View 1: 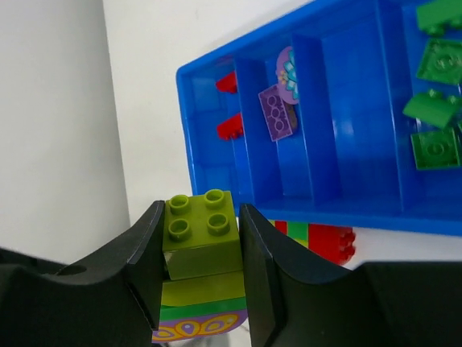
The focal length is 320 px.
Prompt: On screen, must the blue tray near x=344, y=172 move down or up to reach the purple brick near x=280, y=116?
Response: up

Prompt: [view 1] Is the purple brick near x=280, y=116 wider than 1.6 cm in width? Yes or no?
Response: yes

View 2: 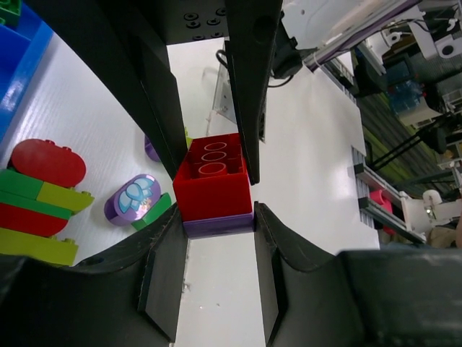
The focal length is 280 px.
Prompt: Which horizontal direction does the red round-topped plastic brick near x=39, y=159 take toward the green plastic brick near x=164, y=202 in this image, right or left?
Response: right

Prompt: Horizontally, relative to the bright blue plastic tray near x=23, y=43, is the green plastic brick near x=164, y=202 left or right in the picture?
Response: right

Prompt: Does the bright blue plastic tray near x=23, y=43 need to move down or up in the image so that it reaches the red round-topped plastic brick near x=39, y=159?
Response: down

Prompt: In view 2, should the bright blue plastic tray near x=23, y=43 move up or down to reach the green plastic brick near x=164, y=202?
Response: down

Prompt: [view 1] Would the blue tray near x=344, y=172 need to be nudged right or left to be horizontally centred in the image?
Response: left

